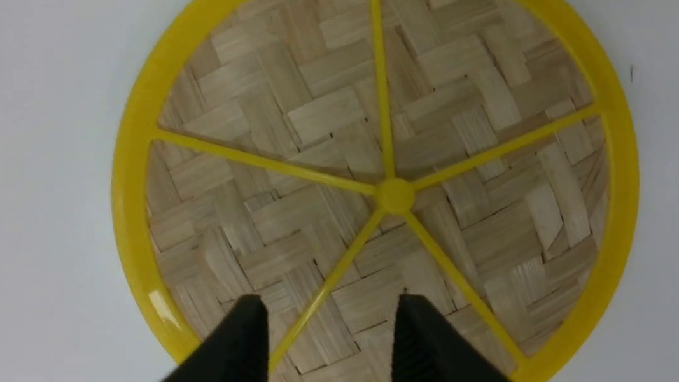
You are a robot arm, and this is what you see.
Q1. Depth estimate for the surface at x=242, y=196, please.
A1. 9.3 inches.

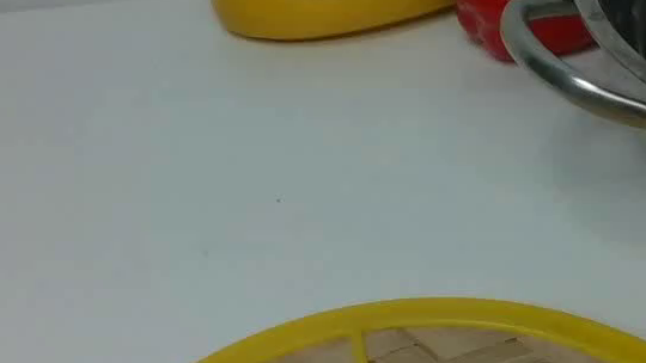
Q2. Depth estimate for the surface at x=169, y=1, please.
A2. 21.9 inches.

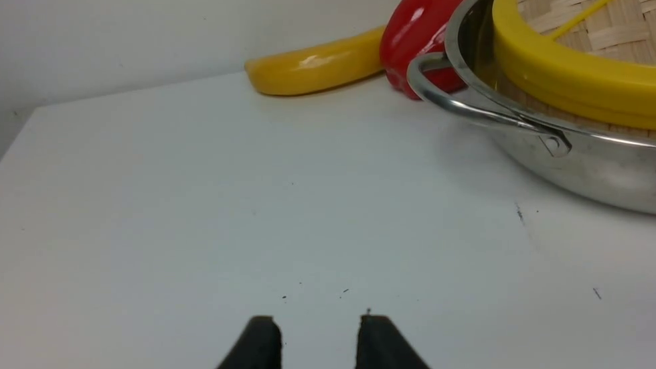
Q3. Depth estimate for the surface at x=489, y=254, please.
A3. 13.1 inches.

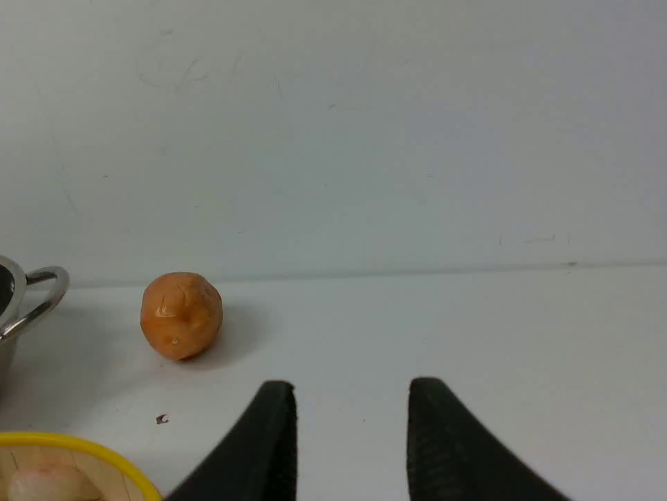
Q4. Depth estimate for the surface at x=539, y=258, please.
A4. 23.1 inches.

